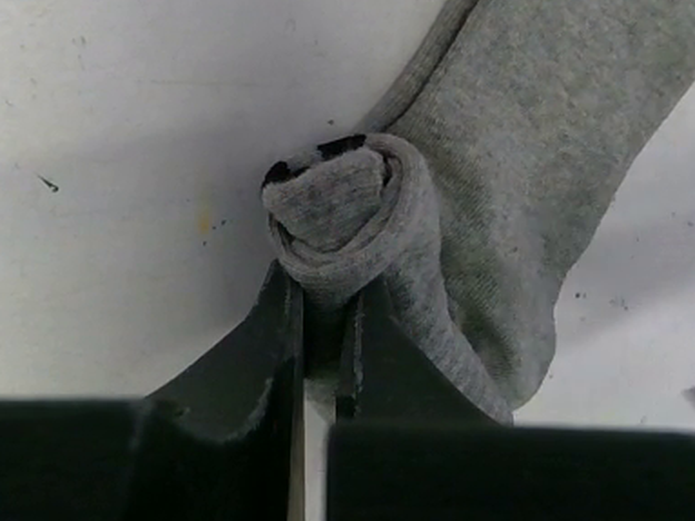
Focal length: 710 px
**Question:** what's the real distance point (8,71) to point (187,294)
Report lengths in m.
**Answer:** Roughly 0.059 m in a straight line.

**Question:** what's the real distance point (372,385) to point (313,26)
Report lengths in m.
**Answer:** Roughly 0.086 m in a straight line.

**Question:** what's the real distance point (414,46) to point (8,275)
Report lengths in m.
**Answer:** Roughly 0.097 m in a straight line.

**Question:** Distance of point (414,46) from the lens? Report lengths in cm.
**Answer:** Somewhere near 15.5 cm.

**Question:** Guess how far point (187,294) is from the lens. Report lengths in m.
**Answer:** 0.159 m from the camera.

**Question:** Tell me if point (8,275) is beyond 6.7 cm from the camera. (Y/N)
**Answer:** Y

